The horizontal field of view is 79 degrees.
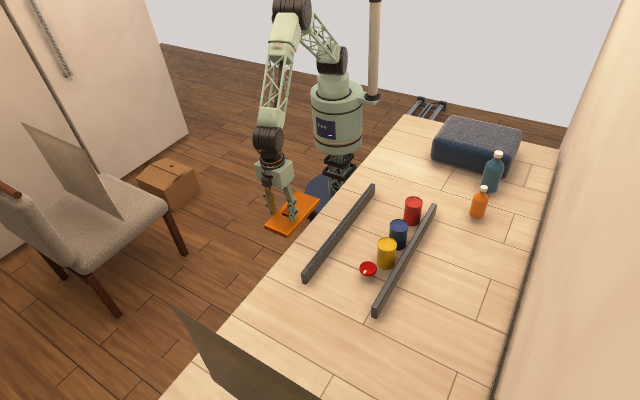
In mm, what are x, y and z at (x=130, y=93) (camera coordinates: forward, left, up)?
(3143, 1529, 859)

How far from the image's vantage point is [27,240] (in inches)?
78.88

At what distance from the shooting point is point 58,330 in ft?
7.493

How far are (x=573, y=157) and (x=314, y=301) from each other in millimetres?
973

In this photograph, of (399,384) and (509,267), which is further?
(509,267)

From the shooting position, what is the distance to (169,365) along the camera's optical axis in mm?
2082

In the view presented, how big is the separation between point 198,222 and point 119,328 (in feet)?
2.926

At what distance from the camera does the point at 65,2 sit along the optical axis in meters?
2.551

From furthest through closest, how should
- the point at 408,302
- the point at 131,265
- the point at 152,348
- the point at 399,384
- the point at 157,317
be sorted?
the point at 131,265
the point at 157,317
the point at 152,348
the point at 408,302
the point at 399,384

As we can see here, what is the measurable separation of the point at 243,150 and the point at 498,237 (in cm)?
258.6

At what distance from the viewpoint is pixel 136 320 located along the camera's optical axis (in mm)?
2301

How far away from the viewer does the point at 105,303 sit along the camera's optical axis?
7.217 ft

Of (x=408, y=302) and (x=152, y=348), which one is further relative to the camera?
(x=152, y=348)

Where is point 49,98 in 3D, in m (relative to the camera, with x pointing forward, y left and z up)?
(2.650, 1.840, 0.691)

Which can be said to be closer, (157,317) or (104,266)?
(157,317)

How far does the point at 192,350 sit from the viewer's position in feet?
7.014

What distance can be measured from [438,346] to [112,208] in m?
1.772

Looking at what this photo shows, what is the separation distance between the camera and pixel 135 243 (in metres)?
2.770

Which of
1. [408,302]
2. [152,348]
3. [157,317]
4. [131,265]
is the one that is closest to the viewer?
[408,302]

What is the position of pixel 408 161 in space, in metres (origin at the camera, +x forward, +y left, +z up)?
(1.818, -0.413, 0.180)

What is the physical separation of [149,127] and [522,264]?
10.223 feet

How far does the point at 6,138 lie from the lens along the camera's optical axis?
250.9cm

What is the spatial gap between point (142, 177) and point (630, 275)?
3.073 m
